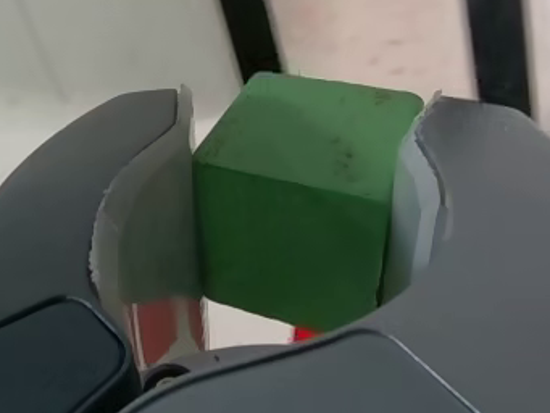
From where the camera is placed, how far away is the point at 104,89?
0.807 ft

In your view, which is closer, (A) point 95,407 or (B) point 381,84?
(A) point 95,407

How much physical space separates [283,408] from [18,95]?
0.234 metres

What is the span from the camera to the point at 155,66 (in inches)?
9.30

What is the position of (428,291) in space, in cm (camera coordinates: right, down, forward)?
(1.6, 0.9, 7.0)

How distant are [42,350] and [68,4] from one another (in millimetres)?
194

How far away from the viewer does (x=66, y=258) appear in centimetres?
7.7

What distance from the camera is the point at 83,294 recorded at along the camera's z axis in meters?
0.073

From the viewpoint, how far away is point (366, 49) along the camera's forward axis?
218mm

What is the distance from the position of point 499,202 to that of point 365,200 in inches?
1.14

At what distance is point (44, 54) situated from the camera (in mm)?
242

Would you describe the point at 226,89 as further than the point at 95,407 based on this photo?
Yes

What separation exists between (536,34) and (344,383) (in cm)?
17.9

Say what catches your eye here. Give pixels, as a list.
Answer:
- green cube (300, 197)

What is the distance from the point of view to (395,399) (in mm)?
60

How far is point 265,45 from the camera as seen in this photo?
0.224m

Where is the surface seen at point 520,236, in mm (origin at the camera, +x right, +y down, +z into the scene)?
(28, 3, 76)
